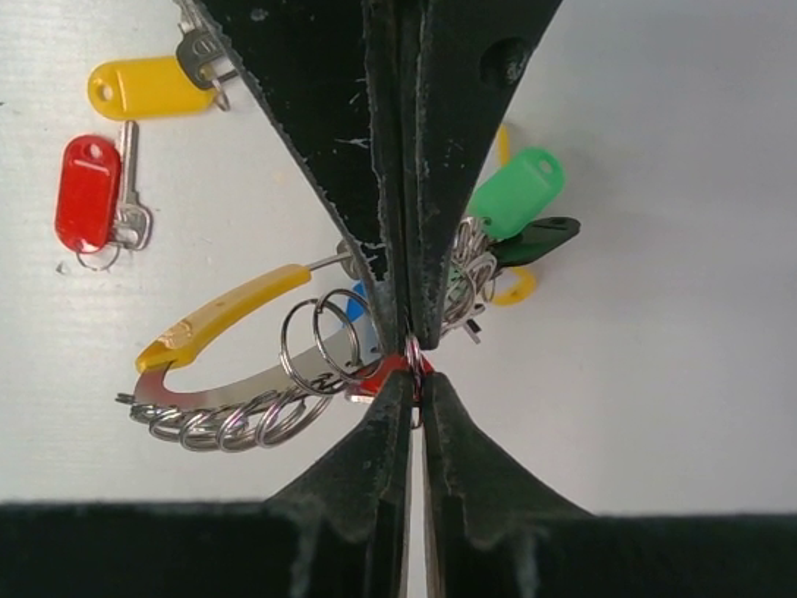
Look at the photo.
Q: I need the distance from the fingertips to the red tag seen at column 93, row 160.
Options: 0.19 metres | 0.09 metres
A: 0.19 metres
Q: Distance of the yellow-tagged key seen at column 141, row 90 from the gripper fingertips?
Options: 0.33 metres | 0.18 metres
A: 0.18 metres
Q: How far left or right of the fingertips is the green tag seen at column 525, row 186?
Options: right 0.04 metres | left 0.04 metres
A: right 0.04 metres
Q: Estimate depth: the green tag seen at column 525, row 186.
Options: 0.05 metres | 0.24 metres | 0.08 metres | 0.14 metres
A: 0.24 metres
